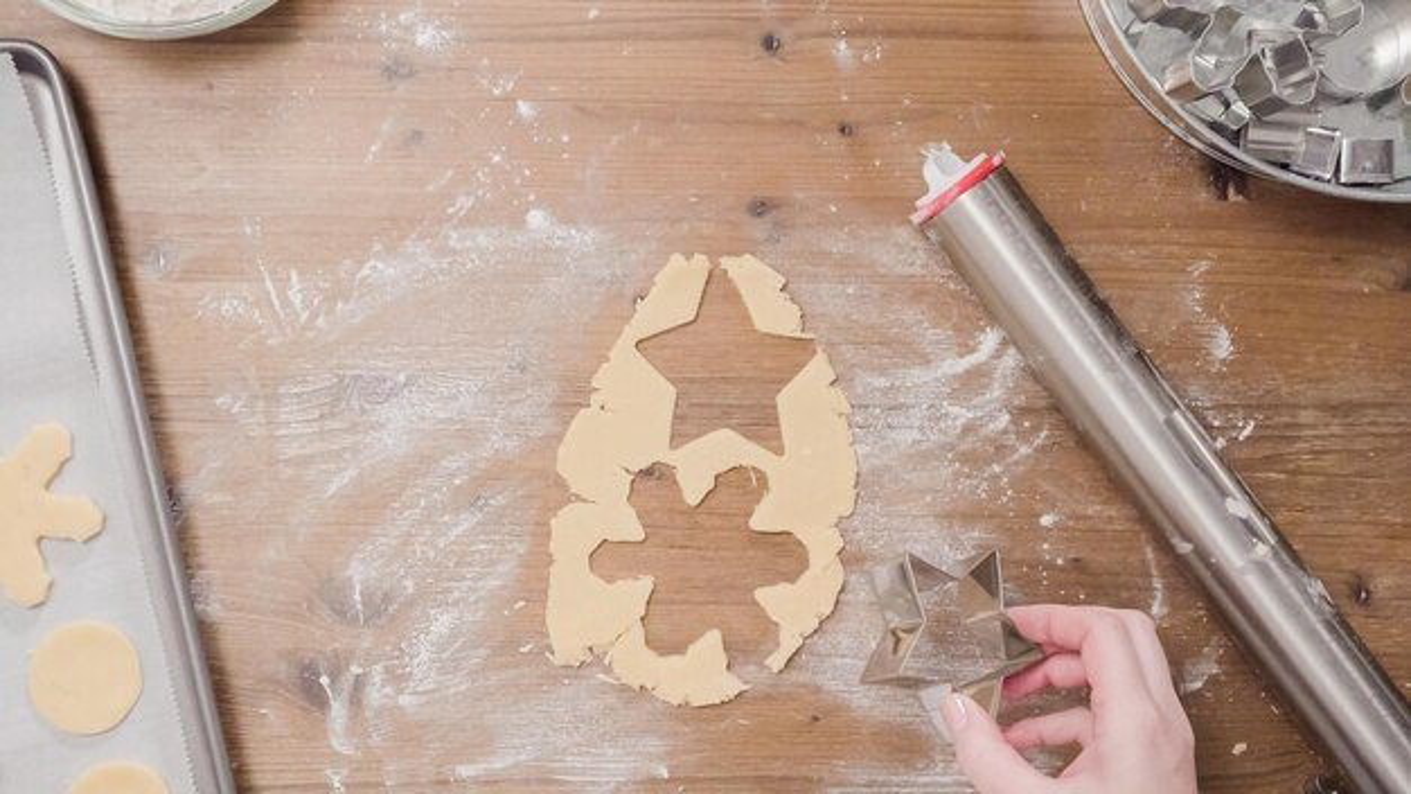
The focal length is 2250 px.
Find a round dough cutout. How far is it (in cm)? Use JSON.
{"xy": [84, 677], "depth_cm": 119.5}
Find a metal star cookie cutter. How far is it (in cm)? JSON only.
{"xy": [916, 621], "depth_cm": 120.2}
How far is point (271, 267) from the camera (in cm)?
122.7
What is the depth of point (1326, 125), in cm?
122.0
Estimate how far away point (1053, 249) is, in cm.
121.7
